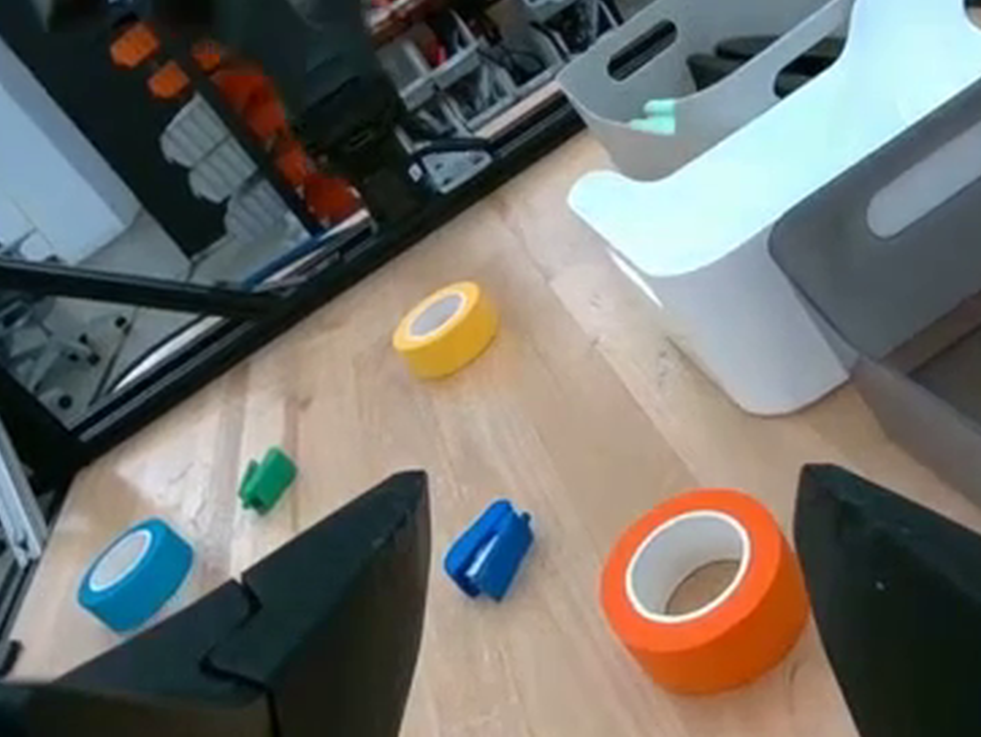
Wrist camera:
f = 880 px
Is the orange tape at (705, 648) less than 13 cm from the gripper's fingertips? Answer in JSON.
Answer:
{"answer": false}
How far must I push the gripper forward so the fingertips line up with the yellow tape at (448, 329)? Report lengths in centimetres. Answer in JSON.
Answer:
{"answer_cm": 38.5}
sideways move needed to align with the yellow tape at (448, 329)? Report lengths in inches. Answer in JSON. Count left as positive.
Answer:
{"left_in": 2.2}
